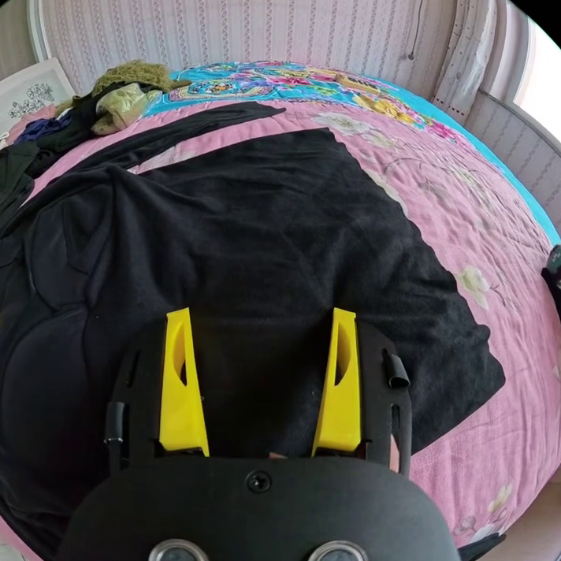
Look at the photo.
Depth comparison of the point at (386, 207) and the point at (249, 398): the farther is the point at (386, 207).
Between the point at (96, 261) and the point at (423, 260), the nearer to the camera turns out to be the point at (96, 261).
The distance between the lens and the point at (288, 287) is 21.5 centimetres.
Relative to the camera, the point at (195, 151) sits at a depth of 35.6 centimetres.
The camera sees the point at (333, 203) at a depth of 28.3 centimetres.
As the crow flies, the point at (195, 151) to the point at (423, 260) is 41.0 centimetres.
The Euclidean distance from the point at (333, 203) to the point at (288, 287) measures 14.4 centimetres.
